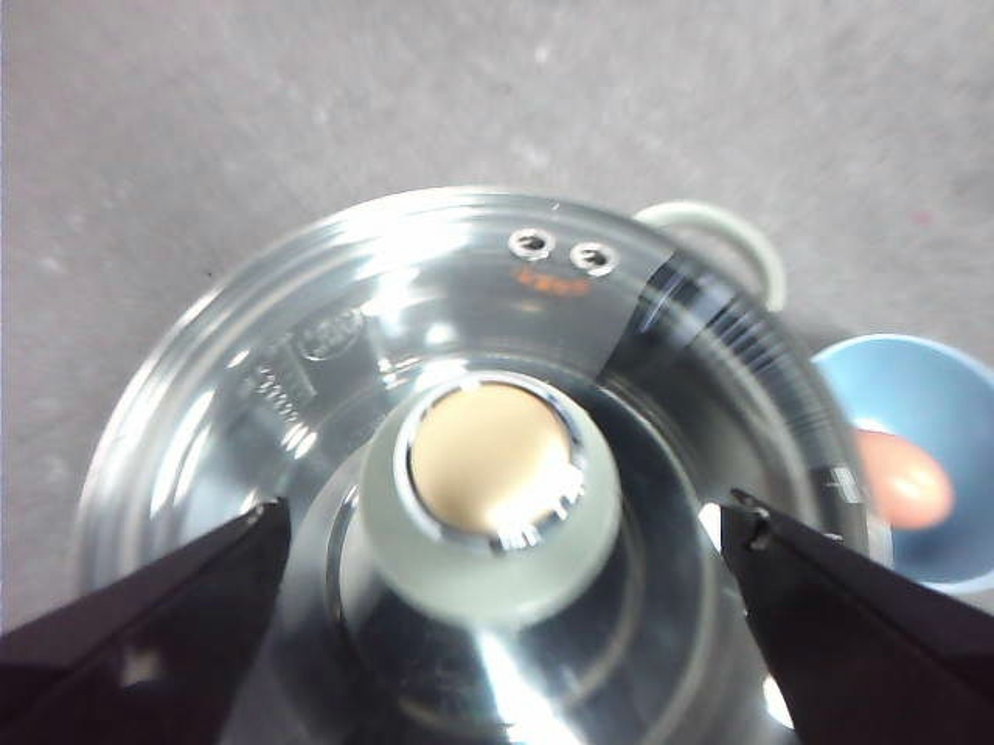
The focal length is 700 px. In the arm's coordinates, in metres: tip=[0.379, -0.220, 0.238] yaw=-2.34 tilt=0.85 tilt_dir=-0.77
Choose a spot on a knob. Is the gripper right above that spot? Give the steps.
Knob: pixel (490, 489)
Where the gripper would land: (508, 559)
Offset right in the image ≈ -0.004 m
Offset up in the image ≈ 0.014 m
Image right, in the arm's axes = (cos(yaw), sin(yaw)) = (cos(-2.34), sin(-2.34)) = (-0.696, -0.718)
Image up, in the arm's axes = (-sin(yaw), cos(yaw)) = (0.718, -0.696)
Move = offset right × image right + offset up × image up = -0.004 × (-0.696, -0.718) + 0.014 × (0.718, -0.696) = (0.013, -0.007) m
Goal = tip + move = (0.379, -0.220) + (0.013, -0.007) = (0.392, -0.227) m
Length of the move = √(0.013² + (-0.007)²) = 0.015 m
Lined up (within 0.02 m)? 0.015 < 0.02, so yes
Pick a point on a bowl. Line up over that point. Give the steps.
Bowl: pixel (948, 388)
Where the gripper would land: (508, 559)
Offset right in the image ≈ 0.210 m
Offset up in the image ≈ 0.115 m
Image right, in the arm's axes = (cos(yaw), sin(yaw)) = (cos(-2.34), sin(-2.34)) = (-0.696, -0.718)
Image up, in the arm's axes = (-sin(yaw), cos(yaw)) = (0.718, -0.696)
Move = offset right × image right + offset up × image up = 0.210 × (-0.696, -0.718) + 0.115 × (0.718, -0.696) = (-0.064, -0.231) m
Goal = tip + move = (0.379, -0.220) + (-0.064, -0.231) = (0.315, -0.451) m
Length of the move = √((-0.064)² + (-0.231)²) = 0.240 m
Lined up before the move (within 0.02 m)? 0.240 ≥ 0.02, so no
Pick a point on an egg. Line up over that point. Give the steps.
Egg: pixel (906, 480)
Where the gripper would land: (508, 559)
Offset right in the image ≈ 0.183 m
Offset up in the image ≈ 0.071 m
Image right, in the arm's axes = (cos(yaw), sin(yaw)) = (cos(-2.34), sin(-2.34)) = (-0.696, -0.718)
Image up, in the arm's axes = (-sin(yaw), cos(yaw)) = (0.718, -0.696)
Move = offset right × image right + offset up × image up = 0.183 × (-0.696, -0.718) + 0.071 × (0.718, -0.696) = (-0.076, -0.181) m
Goal = tip + move = (0.379, -0.220) + (-0.076, -0.181) = (0.303, -0.401) m
Length of the move = √((-0.076)² + (-0.181)²) = 0.196 m
Lined up before the move (within 0.02 m)? 0.196 ≥ 0.02, so no
